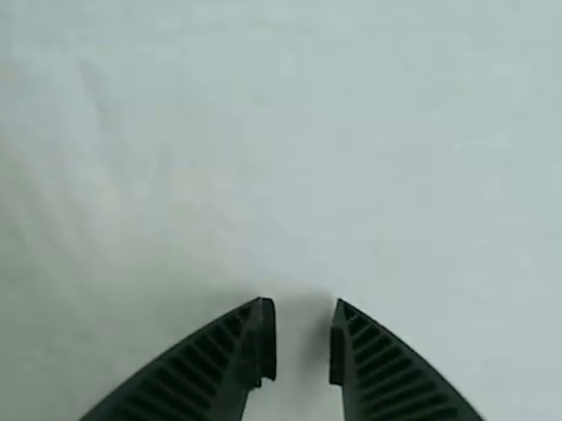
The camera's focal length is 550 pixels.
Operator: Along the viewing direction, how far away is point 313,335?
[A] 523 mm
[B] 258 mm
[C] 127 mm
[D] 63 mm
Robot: C
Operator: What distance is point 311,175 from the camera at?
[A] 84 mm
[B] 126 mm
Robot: B
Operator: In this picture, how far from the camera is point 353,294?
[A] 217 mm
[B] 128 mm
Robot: B
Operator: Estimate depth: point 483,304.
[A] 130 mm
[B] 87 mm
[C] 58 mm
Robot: A
